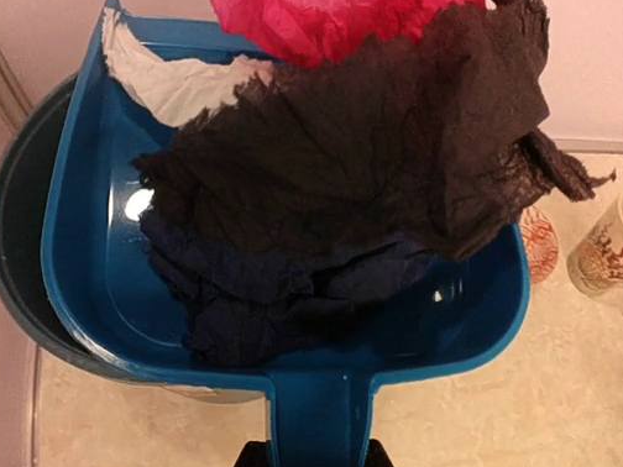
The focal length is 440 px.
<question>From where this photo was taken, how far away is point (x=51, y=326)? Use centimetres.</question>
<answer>About 18.9 centimetres</answer>
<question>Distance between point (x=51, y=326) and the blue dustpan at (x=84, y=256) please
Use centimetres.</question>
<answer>About 13.2 centimetres</answer>
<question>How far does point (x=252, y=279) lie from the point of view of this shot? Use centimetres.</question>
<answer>About 8.9 centimetres</answer>
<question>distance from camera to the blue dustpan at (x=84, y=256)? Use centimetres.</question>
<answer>About 9.1 centimetres</answer>
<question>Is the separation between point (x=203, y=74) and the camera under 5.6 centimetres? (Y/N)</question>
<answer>N</answer>
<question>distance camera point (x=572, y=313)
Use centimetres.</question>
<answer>About 48.0 centimetres</answer>
